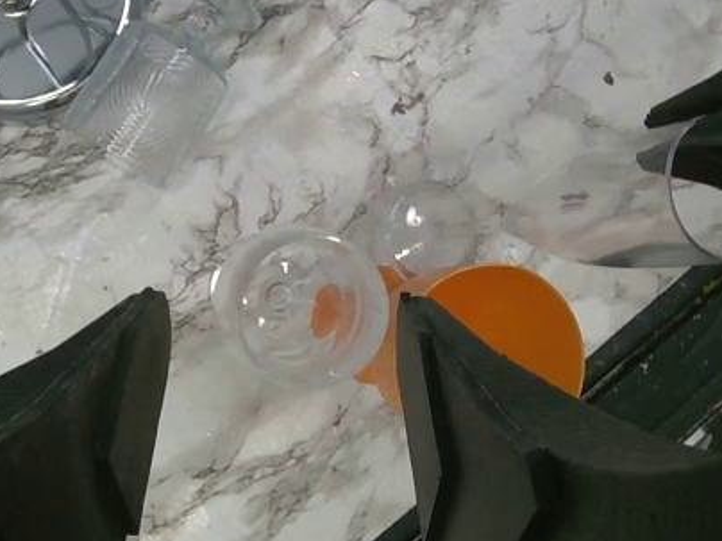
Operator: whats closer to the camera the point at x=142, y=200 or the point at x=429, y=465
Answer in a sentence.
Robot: The point at x=429, y=465 is closer to the camera.
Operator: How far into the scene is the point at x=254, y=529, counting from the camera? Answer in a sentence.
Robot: It's about 436 millimetres away.
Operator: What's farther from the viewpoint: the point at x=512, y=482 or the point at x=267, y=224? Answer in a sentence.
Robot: The point at x=267, y=224 is deeper.
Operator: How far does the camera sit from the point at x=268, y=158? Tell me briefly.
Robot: Close to 434 millimetres.
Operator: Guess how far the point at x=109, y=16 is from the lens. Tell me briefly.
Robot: Estimated at 392 millimetres.
